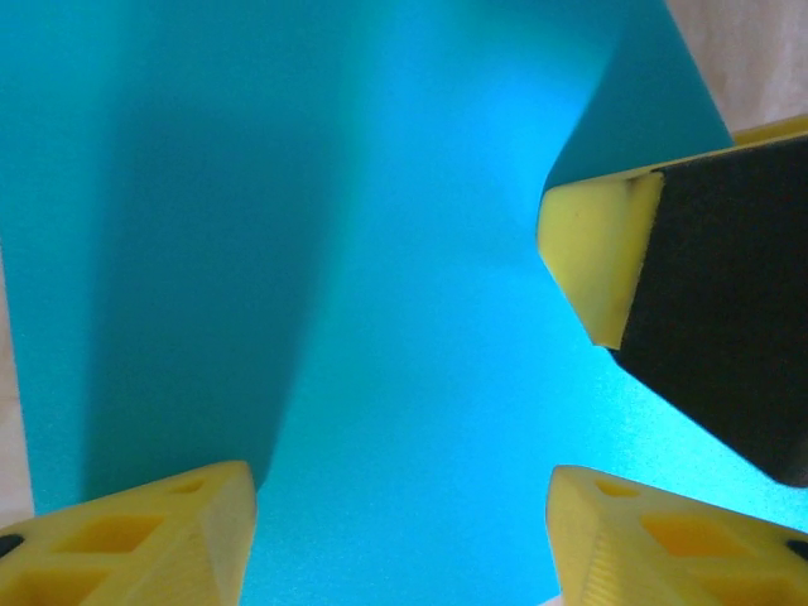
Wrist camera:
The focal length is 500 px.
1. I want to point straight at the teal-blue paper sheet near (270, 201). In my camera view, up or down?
up
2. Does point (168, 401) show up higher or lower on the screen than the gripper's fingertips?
higher
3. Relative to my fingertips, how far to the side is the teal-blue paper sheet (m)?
left 0.024 m
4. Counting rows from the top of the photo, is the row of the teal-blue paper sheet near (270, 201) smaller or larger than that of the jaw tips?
smaller
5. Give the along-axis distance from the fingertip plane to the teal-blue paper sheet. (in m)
approx. 0.022 m
